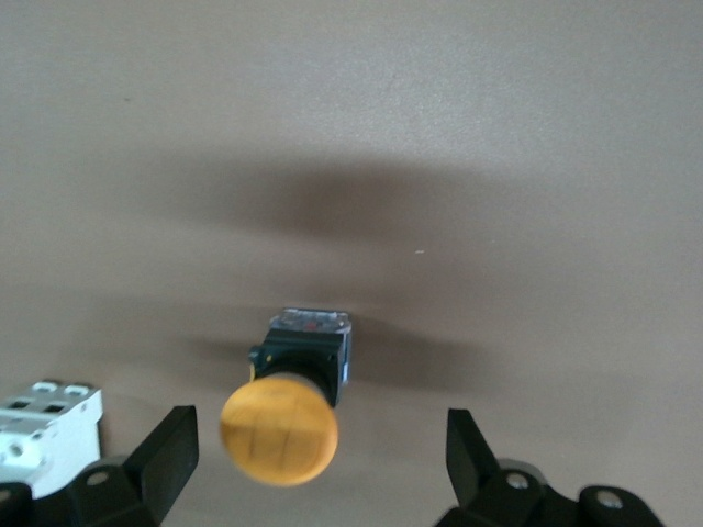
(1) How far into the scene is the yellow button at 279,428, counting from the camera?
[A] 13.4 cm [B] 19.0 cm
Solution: A
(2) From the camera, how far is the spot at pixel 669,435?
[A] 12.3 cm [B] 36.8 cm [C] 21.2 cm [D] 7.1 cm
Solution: C
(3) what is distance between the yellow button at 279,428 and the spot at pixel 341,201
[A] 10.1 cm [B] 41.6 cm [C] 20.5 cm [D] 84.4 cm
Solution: A
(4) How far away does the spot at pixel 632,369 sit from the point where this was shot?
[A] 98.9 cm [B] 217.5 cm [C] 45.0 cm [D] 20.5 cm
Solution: D
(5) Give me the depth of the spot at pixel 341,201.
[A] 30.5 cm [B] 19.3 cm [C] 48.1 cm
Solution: B
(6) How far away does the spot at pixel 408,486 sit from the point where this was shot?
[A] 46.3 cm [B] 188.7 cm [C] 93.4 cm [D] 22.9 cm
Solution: D
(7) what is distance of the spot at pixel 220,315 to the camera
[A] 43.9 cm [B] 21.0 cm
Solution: B
